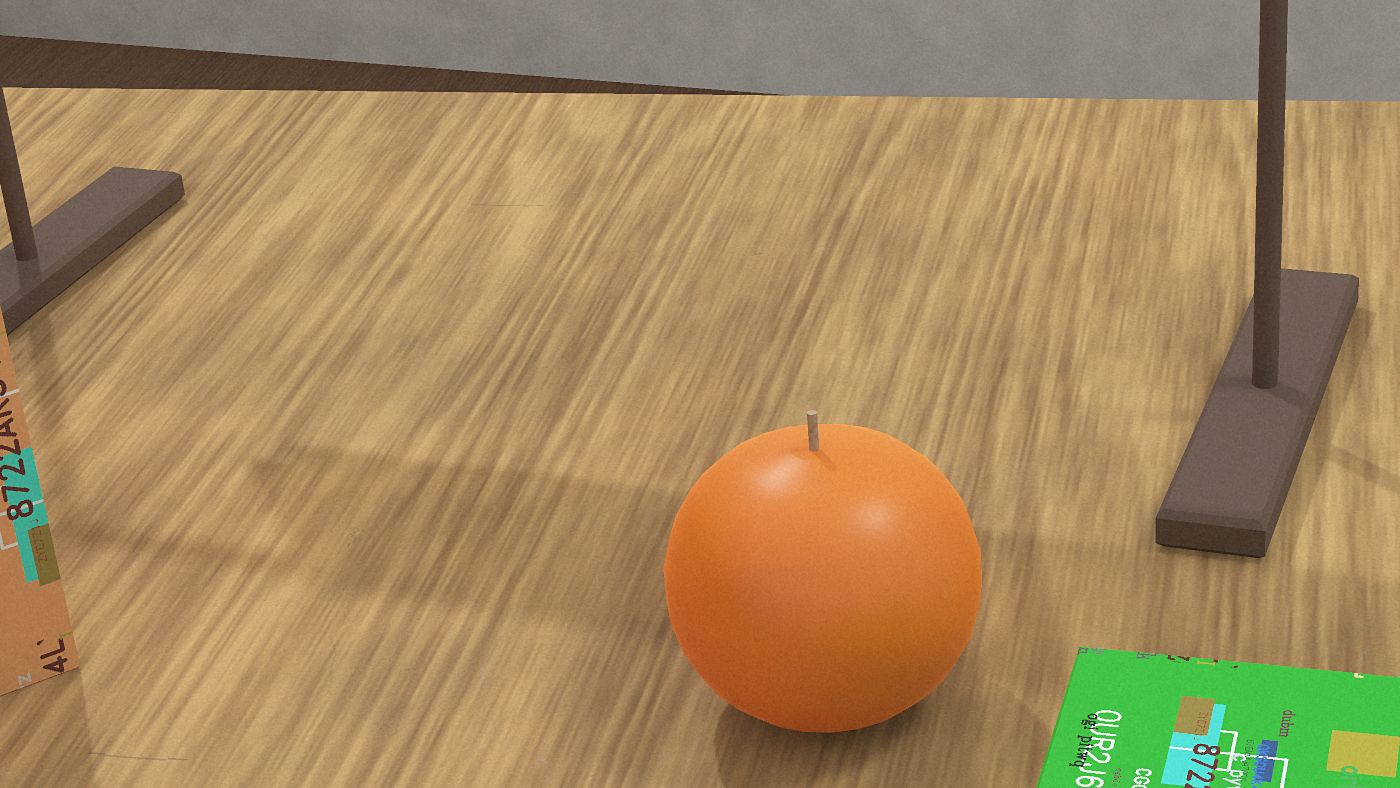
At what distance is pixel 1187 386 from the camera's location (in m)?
0.823

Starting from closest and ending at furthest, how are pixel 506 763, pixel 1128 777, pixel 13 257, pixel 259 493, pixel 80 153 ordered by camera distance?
pixel 1128 777
pixel 506 763
pixel 259 493
pixel 13 257
pixel 80 153

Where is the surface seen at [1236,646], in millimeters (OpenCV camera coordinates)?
(139, 65, 697)

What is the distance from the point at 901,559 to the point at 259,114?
20.53 inches

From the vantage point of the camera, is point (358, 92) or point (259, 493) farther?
point (358, 92)

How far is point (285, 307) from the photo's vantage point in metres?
0.923

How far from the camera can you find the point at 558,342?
2.896 feet

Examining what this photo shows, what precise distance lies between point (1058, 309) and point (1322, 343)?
0.095 meters

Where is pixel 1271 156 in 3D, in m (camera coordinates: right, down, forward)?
(0.161, -0.067, 0.758)

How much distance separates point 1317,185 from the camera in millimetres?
945

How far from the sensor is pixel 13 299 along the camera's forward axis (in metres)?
0.919

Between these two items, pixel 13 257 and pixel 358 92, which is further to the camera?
pixel 358 92

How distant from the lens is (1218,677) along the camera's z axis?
1.953 feet

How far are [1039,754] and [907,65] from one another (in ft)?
8.812

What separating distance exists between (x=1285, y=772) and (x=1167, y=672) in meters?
0.044

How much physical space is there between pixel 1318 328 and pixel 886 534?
24.1 cm

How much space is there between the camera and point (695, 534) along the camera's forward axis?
0.654m

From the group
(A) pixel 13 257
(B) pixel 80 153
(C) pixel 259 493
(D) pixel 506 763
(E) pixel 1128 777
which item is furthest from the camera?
(B) pixel 80 153

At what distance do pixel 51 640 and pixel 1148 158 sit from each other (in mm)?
449

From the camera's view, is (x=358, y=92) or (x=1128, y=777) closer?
(x=1128, y=777)

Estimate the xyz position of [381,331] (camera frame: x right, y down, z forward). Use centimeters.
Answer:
(-10.6, -2.1, 90.0)

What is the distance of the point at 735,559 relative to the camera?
2.107ft

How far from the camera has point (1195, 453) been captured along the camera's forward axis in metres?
0.763
